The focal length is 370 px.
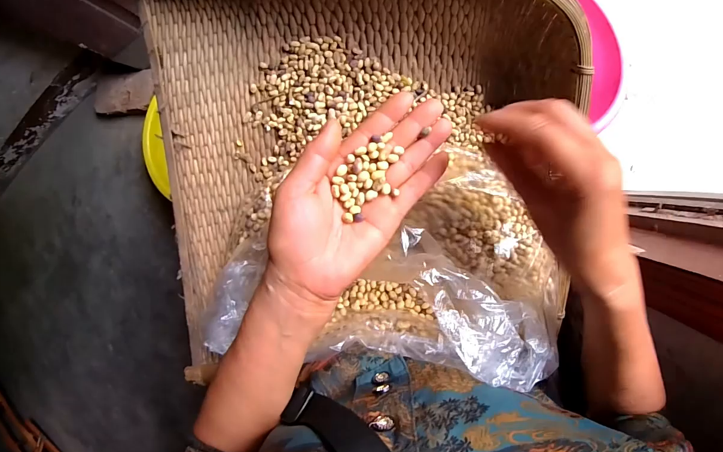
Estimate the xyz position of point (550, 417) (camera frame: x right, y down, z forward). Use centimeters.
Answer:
(12.0, 12.2, 19.1)

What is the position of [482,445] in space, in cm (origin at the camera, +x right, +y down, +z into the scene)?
(6.8, 12.5, 17.6)

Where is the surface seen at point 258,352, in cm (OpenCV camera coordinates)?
(-8.1, 9.4, 26.2)

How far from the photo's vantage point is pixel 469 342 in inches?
9.06

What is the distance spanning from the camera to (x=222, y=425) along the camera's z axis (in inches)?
10.33

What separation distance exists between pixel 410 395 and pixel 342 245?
11.4 cm

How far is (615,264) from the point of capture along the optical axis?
0.187 m

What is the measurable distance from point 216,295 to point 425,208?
0.684 ft

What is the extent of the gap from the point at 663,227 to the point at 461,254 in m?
0.355

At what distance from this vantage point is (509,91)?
0.336 m

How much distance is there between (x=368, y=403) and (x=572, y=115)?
23.4 cm

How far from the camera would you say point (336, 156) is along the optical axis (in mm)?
257

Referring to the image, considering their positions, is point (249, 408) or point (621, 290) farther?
point (249, 408)

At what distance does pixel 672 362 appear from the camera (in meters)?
0.336

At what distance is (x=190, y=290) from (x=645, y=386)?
467 millimetres

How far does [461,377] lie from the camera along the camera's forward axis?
0.236m

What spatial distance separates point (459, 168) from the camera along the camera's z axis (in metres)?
0.333

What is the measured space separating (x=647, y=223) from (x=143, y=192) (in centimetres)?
112.0

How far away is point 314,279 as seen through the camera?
0.816ft
